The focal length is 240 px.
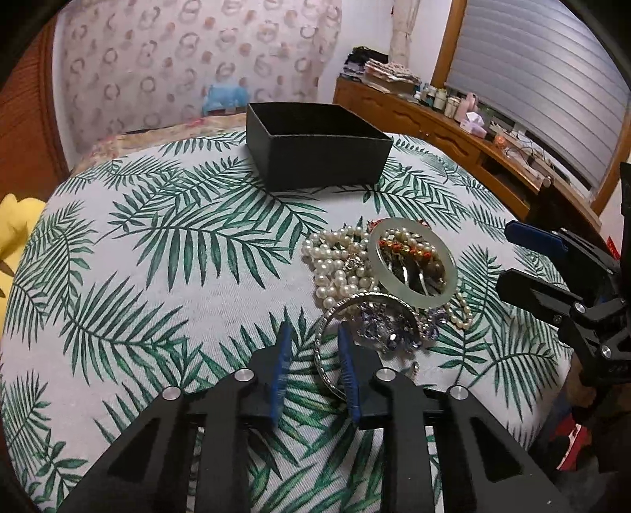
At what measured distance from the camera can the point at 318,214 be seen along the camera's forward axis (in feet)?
0.677

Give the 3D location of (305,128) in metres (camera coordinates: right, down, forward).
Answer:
(-0.013, -0.187, 0.285)

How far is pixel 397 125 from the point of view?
1.365 metres

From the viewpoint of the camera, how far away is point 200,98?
1422 mm

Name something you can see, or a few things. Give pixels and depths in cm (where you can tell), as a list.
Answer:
- palm-leaf tablecloth (166, 276): 14.3 cm
- pale jade bangle (450, 264)
- wooden dresser (454, 130): 101.8 cm
- silver bangle (322, 343)

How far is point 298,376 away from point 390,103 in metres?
1.801

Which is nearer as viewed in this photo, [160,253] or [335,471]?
[335,471]

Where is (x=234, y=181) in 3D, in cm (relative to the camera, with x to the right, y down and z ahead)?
(-8.0, -8.6, 22.1)

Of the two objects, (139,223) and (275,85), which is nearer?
(139,223)

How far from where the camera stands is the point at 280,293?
0.498ft

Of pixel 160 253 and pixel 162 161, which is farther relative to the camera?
pixel 162 161

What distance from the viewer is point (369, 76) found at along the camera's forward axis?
141.2 cm

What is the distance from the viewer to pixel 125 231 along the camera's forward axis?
0.159 metres

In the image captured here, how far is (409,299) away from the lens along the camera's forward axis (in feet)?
0.443

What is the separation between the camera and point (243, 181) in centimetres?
22.2

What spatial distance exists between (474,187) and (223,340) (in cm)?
42.0

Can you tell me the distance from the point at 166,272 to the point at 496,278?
29.4cm

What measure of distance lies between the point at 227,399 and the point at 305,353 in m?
0.068
